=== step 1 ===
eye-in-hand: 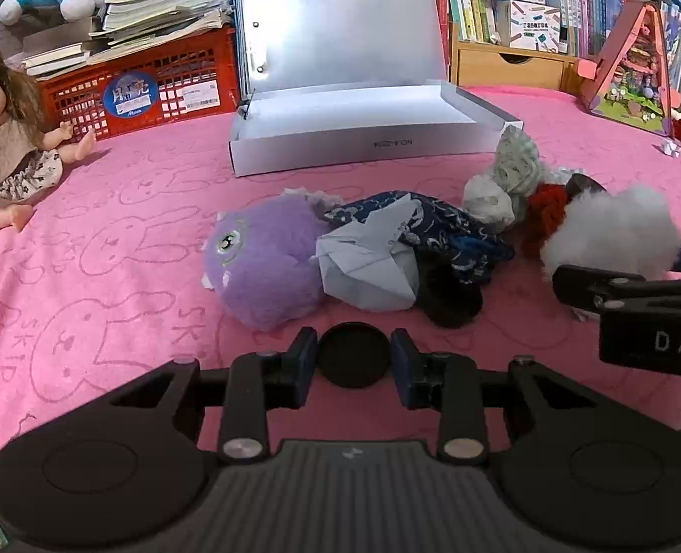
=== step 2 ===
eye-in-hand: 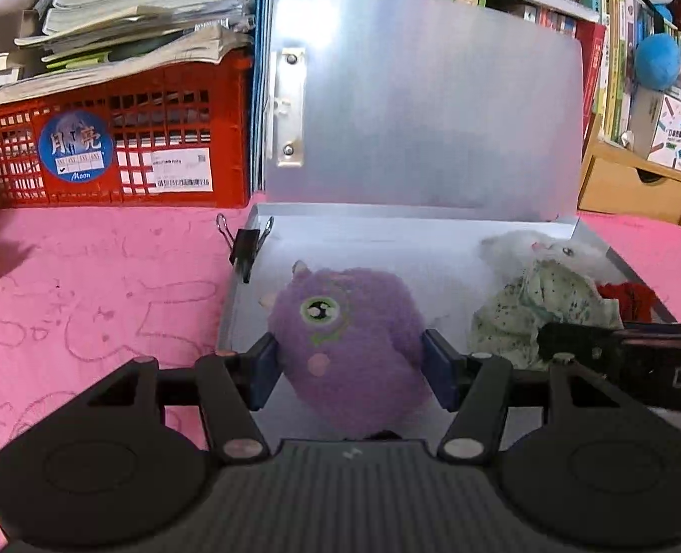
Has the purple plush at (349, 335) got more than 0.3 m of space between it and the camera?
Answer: no
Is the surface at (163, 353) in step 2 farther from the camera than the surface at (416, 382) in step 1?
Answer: yes
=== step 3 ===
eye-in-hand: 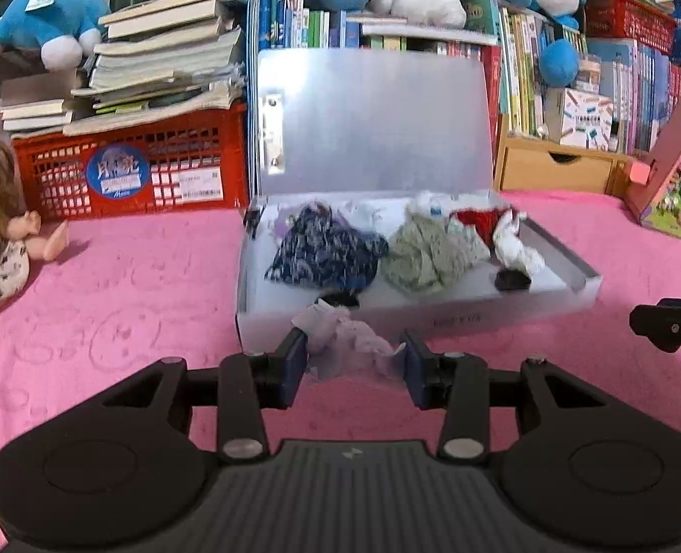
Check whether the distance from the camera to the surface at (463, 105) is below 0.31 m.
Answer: no
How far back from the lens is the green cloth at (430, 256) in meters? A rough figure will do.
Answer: 0.29 m
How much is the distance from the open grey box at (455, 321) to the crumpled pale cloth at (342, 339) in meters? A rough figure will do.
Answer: 0.14 m
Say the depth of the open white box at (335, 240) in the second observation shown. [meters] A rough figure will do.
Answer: 0.28 m
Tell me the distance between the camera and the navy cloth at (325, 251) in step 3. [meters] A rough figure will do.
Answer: 0.30 m
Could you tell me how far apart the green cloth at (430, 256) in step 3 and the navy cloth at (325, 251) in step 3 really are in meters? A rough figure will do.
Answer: 0.08 m
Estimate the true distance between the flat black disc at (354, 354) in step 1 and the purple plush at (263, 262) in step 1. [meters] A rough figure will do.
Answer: 0.06 m
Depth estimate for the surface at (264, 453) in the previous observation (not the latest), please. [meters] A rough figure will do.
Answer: 0.06 m
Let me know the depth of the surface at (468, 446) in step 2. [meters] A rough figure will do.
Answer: 0.06 m
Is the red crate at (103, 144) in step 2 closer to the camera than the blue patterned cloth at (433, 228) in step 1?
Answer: no
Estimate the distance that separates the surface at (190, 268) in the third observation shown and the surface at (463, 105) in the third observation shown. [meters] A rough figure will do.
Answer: 0.40 m
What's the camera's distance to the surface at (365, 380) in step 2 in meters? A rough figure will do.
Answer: 0.13 m
